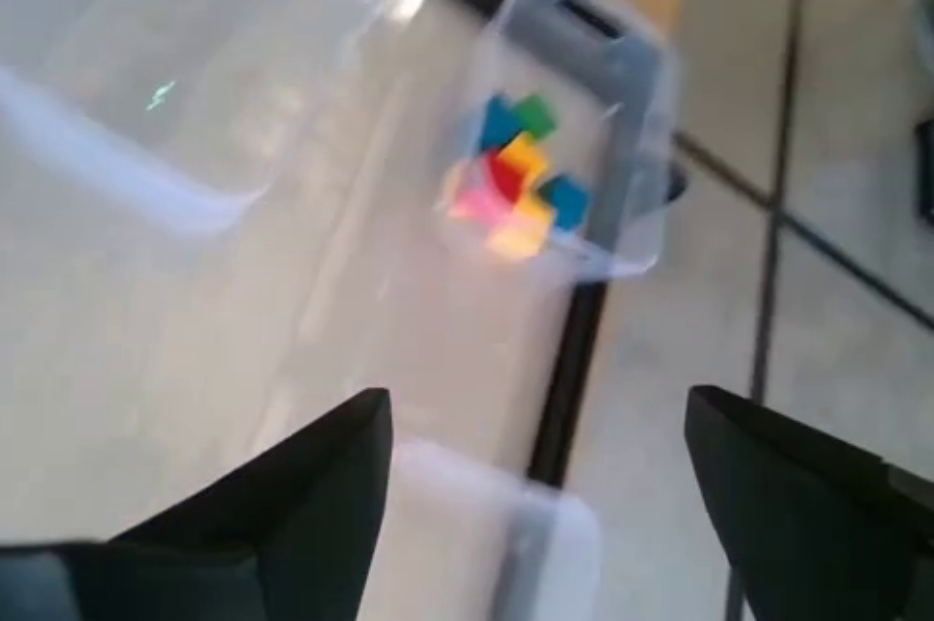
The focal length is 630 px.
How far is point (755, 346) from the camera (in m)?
1.874
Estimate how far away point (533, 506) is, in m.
0.356
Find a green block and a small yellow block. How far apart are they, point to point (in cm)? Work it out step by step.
Green block: at (535, 114), depth ≈ 45.1 cm
Small yellow block: at (518, 242), depth ≈ 41.4 cm
Difference in the image plane ≈ 9.8 cm
Depth difference = 45.1 - 41.4 = 3.7 cm
Distance = sqrt(difference in the image plane^2 + depth difference^2) = sqrt(9.8^2 + 3.7^2) = 10.5 cm
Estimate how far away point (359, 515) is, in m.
0.089
